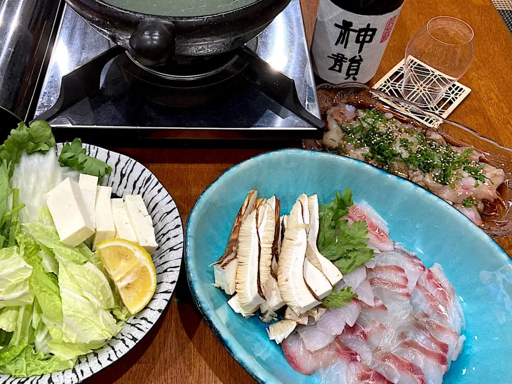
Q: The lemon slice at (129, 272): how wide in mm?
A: 32 millimetres.
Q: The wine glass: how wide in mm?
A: 67 millimetres.
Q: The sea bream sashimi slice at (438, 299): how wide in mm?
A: 31 millimetres.
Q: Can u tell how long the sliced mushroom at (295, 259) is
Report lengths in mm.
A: 89 millimetres.
